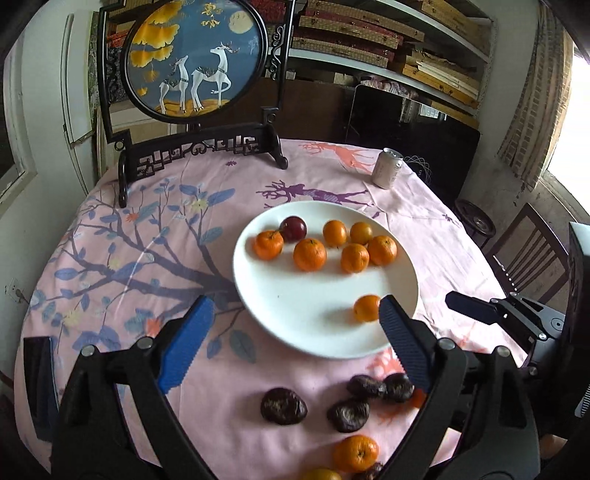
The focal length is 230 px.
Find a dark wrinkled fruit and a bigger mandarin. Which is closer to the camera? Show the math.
Dark wrinkled fruit: pixel (283, 407), depth ≈ 16.8 cm
Bigger mandarin: pixel (310, 255), depth ≈ 28.7 cm
Compare the depths: 16.8 < 28.7
Answer: dark wrinkled fruit
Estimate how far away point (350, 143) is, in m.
1.144
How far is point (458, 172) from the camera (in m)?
1.214
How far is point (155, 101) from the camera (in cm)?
32.2
